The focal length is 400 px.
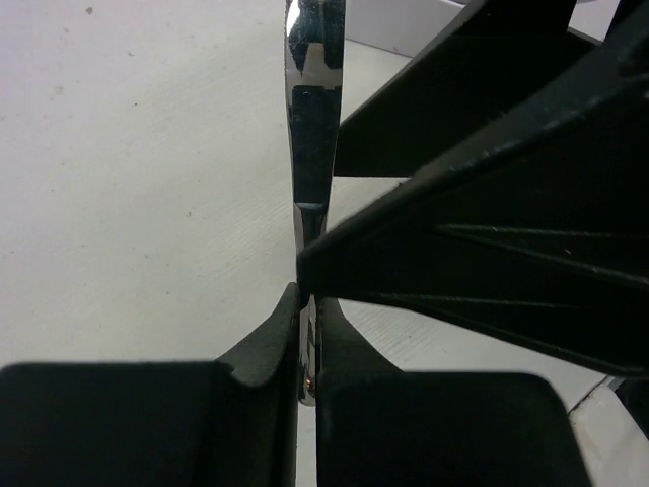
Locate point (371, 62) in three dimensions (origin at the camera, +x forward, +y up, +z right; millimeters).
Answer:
(347, 162, 36)

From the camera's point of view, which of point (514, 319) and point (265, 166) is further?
point (265, 166)

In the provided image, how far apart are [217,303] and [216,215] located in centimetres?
6.7

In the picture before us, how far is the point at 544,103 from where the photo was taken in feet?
0.210

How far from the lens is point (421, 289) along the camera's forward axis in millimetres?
93

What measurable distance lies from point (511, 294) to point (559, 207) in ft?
0.084

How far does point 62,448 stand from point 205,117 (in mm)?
316

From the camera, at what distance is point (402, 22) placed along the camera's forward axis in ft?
1.035

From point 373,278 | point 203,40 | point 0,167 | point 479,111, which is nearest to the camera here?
point 373,278

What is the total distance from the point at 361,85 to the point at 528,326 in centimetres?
29.9

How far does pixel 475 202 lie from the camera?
0.076 m

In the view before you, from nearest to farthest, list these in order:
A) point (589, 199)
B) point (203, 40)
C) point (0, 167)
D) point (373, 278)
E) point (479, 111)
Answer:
point (589, 199)
point (373, 278)
point (479, 111)
point (0, 167)
point (203, 40)

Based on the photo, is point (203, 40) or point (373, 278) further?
point (203, 40)

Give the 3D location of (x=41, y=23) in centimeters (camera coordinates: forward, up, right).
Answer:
(30.1, 17.1, -22.3)

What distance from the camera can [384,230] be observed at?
0.275 feet

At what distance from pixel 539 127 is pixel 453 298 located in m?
0.044

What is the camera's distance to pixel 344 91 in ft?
1.106

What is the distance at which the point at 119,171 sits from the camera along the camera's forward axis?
0.294 meters

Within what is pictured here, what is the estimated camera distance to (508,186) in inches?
2.83

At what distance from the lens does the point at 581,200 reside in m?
0.071

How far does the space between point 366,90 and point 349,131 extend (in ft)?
0.749

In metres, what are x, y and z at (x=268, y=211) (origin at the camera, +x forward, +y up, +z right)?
(0.310, 0.027, -0.049)

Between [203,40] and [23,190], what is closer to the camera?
[23,190]
